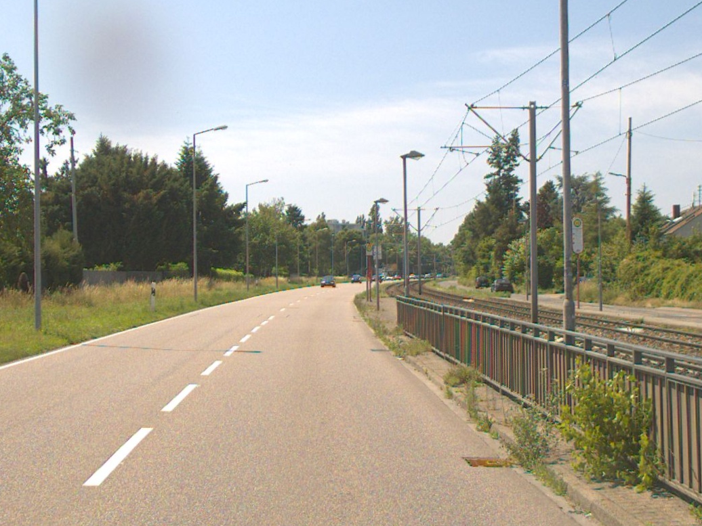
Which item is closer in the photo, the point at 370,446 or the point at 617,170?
the point at 370,446

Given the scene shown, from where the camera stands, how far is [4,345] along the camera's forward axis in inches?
792

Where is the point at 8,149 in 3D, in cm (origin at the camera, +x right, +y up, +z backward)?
(-1507, 478, -4776)

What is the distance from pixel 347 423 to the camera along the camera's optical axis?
1133 cm

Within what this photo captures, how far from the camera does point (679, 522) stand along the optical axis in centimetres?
664

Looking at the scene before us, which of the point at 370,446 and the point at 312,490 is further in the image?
the point at 370,446

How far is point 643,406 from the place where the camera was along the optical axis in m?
7.85

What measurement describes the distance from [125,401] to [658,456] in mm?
7238

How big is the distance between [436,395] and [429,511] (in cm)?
675

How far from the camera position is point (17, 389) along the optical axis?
14048mm

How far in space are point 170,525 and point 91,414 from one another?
5.30 meters

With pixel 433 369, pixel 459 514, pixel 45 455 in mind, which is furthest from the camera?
pixel 433 369

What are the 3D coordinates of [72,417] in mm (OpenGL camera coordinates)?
(-2944, -1555, -11436)

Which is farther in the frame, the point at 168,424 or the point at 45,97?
the point at 45,97

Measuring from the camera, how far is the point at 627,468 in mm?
7849

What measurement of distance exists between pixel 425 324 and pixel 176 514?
1639 cm

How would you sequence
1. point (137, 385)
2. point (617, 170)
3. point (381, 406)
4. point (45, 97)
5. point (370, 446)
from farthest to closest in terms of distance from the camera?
point (617, 170) → point (45, 97) → point (137, 385) → point (381, 406) → point (370, 446)

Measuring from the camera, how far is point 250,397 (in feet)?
44.3

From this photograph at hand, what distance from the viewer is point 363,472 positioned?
27.9ft

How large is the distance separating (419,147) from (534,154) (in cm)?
1057

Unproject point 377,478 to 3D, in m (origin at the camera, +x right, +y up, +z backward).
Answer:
(0.20, -1.56, -8.28)

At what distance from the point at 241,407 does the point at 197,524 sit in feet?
19.1

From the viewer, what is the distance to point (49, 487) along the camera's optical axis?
7686 mm
